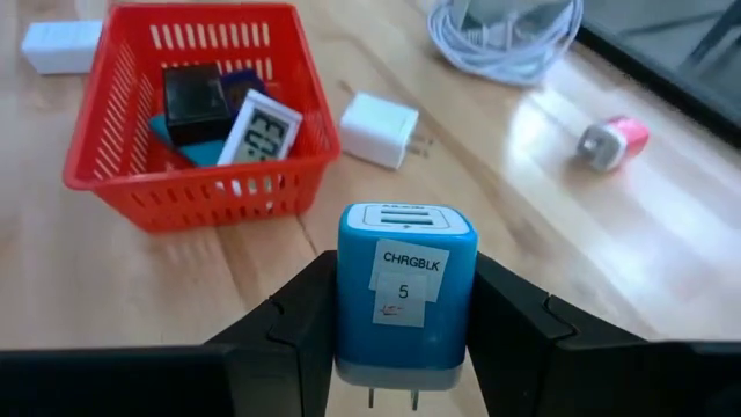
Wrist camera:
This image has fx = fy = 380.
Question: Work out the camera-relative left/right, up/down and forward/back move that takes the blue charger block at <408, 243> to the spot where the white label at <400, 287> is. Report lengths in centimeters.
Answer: left by 0.2 cm / down by 1.0 cm / forward by 0.2 cm

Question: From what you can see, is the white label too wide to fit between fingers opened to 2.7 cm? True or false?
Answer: false

